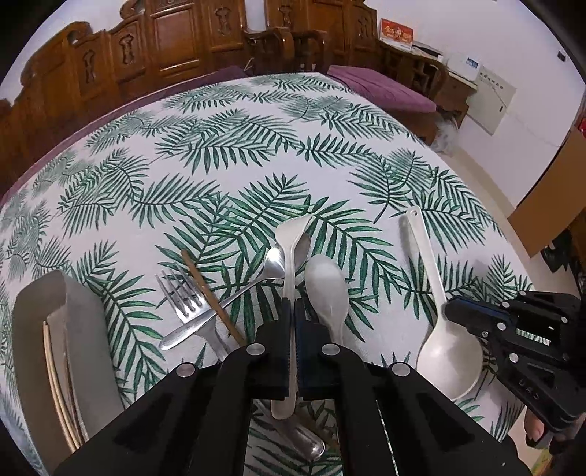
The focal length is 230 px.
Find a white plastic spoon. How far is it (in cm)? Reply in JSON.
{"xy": [326, 286], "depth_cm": 16.2}
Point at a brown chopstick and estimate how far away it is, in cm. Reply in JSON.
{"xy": [210, 296], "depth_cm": 16.2}
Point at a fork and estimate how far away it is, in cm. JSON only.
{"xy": [188, 303], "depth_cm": 16.1}
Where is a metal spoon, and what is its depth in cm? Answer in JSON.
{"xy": [273, 270], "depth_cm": 16.9}
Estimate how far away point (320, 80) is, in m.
0.445
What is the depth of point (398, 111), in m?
0.711
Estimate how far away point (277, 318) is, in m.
0.161
